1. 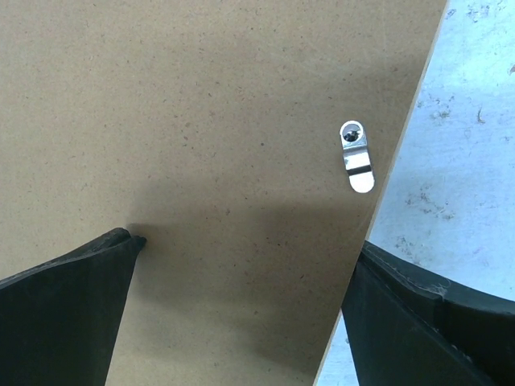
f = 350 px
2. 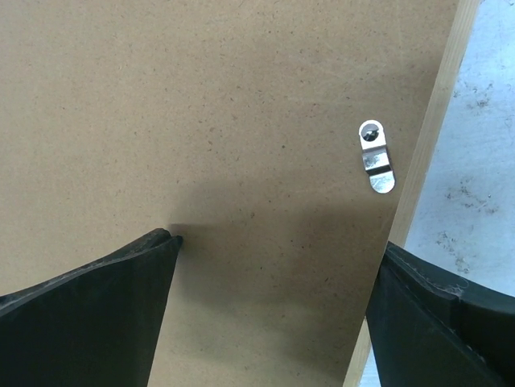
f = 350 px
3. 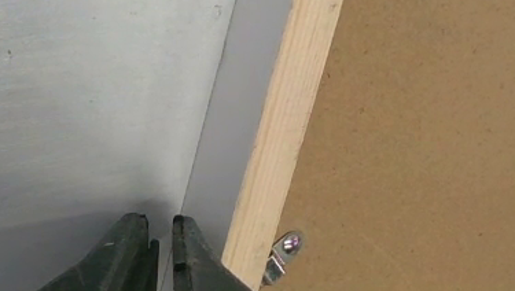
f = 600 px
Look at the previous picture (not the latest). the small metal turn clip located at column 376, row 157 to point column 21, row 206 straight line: 17.5 centimetres
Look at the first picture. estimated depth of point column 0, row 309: 6.4 centimetres
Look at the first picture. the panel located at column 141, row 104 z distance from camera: 13.1 centimetres
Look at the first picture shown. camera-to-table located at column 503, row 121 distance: 19.8 centimetres
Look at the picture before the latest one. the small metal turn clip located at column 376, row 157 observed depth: 10.5 centimetres
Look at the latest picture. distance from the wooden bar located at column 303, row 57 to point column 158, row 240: 5.8 centimetres
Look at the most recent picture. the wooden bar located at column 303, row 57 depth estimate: 14.0 centimetres
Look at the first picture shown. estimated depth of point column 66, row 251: 14.7 centimetres
